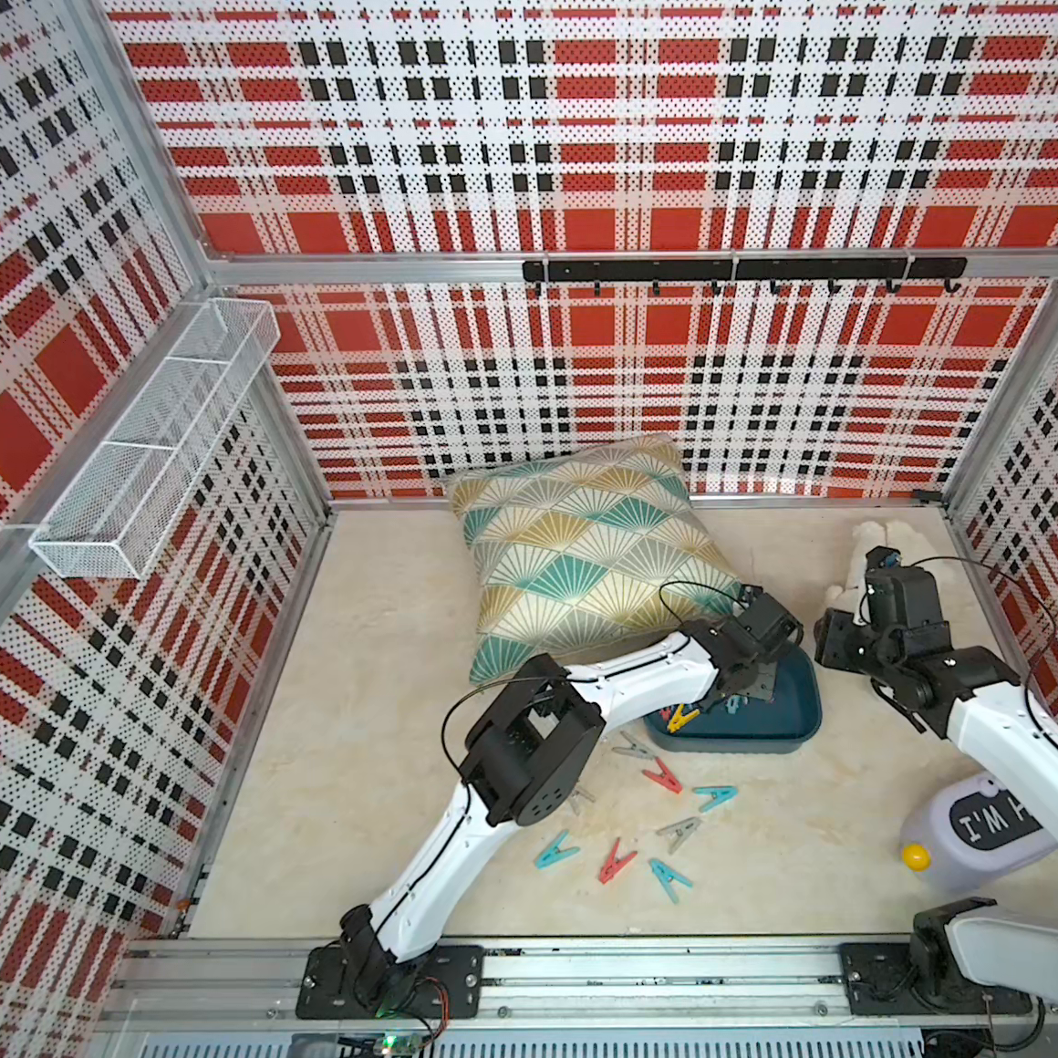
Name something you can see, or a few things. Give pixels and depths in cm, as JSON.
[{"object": "white wire mesh shelf", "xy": [119, 512], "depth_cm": 70.6}, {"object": "metal base rail", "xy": [567, 1019], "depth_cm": 74.0}]
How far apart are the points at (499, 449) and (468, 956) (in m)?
0.80
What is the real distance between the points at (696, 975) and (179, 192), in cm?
113.5
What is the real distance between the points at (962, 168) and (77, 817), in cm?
127.3
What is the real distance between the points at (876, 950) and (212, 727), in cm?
91.8
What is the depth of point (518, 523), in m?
0.98
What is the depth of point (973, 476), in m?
1.20
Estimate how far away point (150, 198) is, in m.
0.83
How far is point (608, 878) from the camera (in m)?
0.82
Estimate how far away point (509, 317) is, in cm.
100.2
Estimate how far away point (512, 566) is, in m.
0.95
